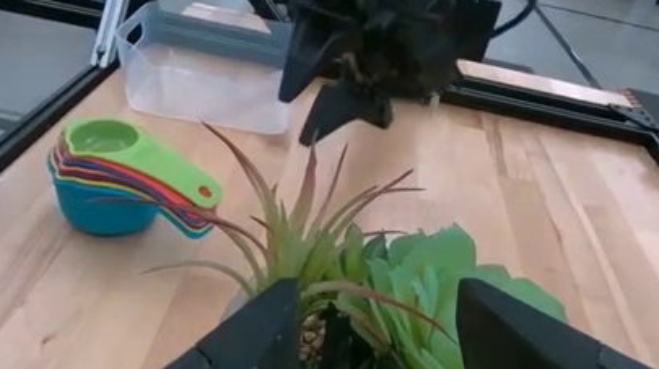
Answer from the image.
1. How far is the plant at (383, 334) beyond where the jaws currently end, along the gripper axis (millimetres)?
58 millimetres
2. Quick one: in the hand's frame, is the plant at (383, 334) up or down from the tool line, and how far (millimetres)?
down by 43 millimetres
